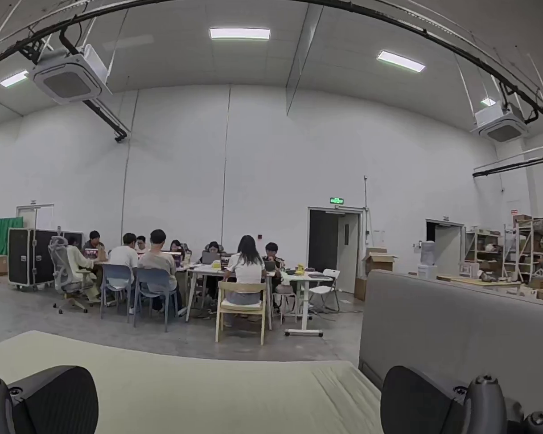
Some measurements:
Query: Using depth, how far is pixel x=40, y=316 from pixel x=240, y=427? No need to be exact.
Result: 358cm
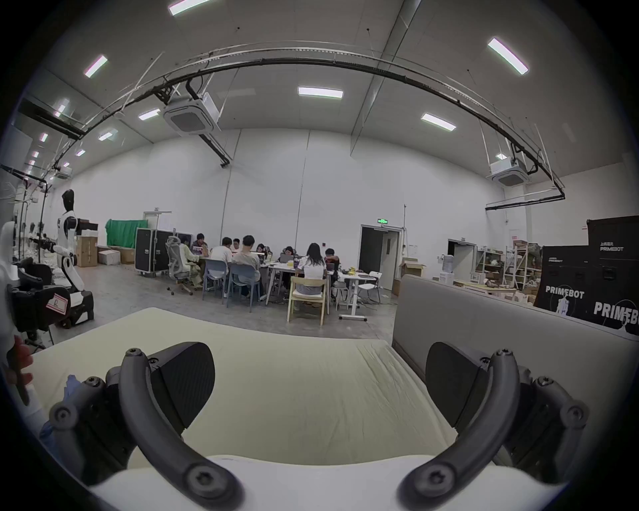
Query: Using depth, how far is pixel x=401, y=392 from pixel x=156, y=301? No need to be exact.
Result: 370cm
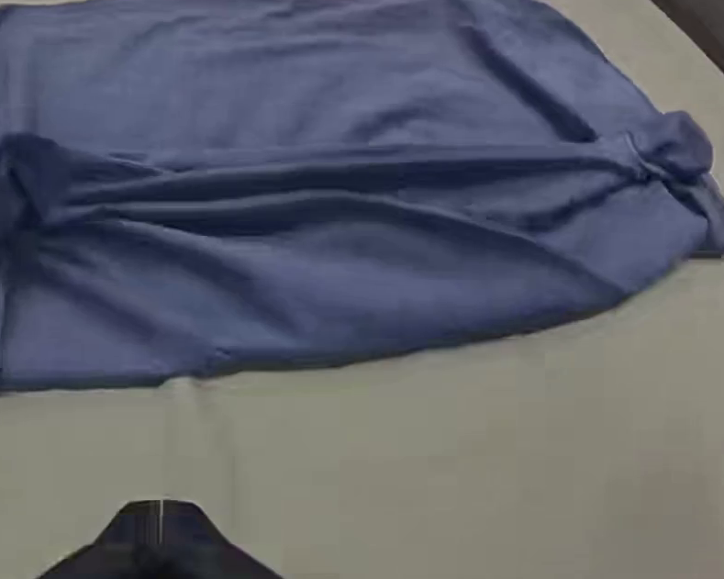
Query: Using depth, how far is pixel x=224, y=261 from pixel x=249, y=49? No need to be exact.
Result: 20cm
